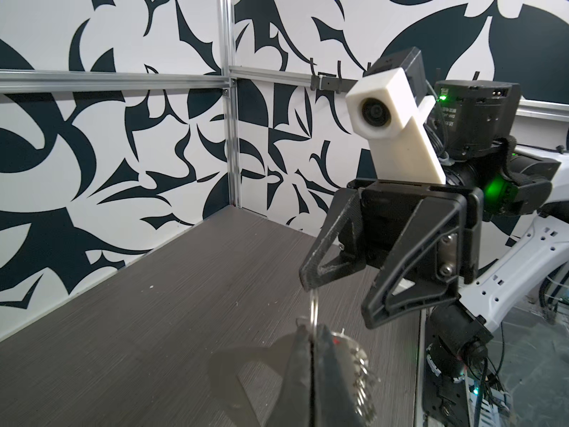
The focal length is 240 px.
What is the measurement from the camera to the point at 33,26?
44.3 cm

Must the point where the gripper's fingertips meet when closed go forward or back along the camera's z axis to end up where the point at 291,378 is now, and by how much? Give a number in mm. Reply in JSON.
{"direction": "back", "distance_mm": 28}

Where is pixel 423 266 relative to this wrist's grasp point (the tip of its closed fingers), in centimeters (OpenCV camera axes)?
(8.1, -1.5, 5.3)

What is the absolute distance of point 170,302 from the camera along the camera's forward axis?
1.903ft

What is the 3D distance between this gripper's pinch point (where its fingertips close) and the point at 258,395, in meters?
0.408

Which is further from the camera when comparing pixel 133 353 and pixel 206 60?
pixel 206 60

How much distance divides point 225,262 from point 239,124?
18.26 inches

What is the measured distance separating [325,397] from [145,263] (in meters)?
0.738

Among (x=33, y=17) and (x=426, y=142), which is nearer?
(x=426, y=142)

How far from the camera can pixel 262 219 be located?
89.3 centimetres

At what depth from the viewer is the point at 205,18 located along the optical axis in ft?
2.261

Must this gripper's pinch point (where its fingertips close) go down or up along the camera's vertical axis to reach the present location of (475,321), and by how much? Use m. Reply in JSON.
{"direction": "down", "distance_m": 0.117}

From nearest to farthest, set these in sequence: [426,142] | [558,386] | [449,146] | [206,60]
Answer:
[426,142] → [449,146] → [558,386] → [206,60]

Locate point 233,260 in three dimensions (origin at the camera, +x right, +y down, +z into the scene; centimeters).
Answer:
(-13.8, 12.2, 70.0)

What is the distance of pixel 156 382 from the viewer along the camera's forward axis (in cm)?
44.4

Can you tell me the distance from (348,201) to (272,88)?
685 mm

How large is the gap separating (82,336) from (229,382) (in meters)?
0.305

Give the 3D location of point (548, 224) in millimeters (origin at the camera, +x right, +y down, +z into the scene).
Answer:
(417, 17, 331)

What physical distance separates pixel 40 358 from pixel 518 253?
0.835 m

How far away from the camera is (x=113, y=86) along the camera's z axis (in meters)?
0.547

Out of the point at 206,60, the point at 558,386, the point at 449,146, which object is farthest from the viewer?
the point at 206,60

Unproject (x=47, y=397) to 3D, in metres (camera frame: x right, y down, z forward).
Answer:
(-0.366, 0.268, 0.431)

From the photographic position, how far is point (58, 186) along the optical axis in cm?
54.2

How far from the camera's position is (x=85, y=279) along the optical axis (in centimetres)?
63.2

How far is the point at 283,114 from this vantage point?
76.7 centimetres

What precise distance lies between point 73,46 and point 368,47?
0.625 metres

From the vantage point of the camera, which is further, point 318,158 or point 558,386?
point 318,158
